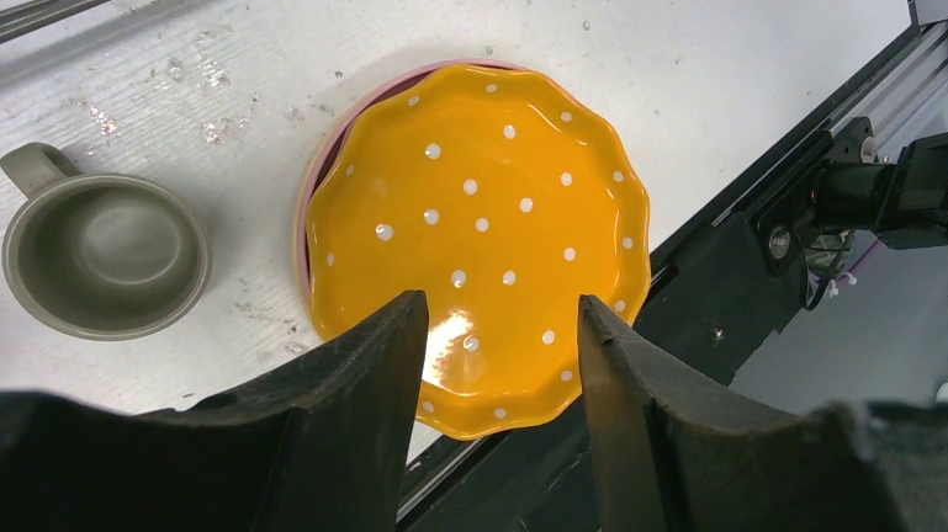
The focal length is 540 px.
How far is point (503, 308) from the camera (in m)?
0.30
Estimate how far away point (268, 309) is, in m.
0.29
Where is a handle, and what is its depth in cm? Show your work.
Pixel: (33, 165)
Opposite edges: (27, 145), (48, 186)
Size in pixels = sqrt((48 - 27)^2 + (186 - 145)^2) = 46 px
Physical size ≈ 1.8 cm
Depth = focal length * physical size / size in pixels = 540 * 1.8 / 46 = 21.1 cm
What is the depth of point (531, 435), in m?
0.39
